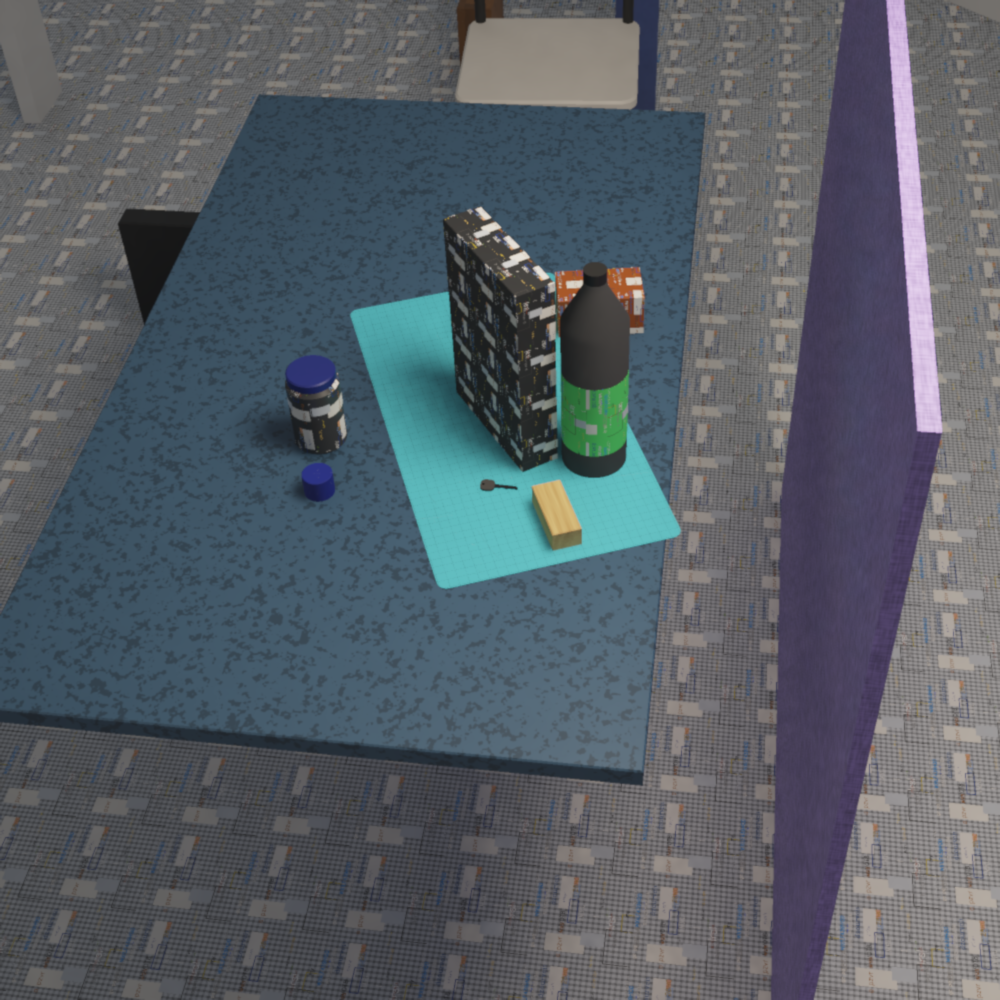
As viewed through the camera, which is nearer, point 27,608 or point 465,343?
point 27,608

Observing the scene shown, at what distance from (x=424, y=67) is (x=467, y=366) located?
2.845 m

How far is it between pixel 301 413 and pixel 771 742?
49.45 inches

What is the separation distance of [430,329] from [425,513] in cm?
38.7

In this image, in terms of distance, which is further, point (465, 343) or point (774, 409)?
point (774, 409)

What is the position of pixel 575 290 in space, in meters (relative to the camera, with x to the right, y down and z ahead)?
(0.110, -0.306, 2.204)

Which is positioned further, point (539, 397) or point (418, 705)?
point (539, 397)

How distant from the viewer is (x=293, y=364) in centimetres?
201.9

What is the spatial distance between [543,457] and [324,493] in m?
0.297

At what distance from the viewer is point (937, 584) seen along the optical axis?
10.129 ft

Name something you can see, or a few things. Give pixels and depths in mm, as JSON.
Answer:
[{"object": "block", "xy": [556, 515], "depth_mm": 1930}, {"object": "bottle", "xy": [594, 377], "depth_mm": 1896}]

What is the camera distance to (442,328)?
2.260 metres

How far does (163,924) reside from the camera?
2608 millimetres

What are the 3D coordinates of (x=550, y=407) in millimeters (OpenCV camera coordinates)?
(66, -121, 1979)

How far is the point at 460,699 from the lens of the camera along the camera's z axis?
1767 mm

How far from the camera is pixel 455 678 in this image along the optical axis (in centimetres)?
179.0

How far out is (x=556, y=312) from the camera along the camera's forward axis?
7.425 ft

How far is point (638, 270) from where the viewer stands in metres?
2.232
